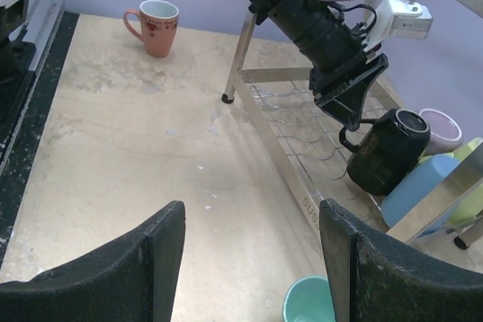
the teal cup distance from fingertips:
0.305 meters
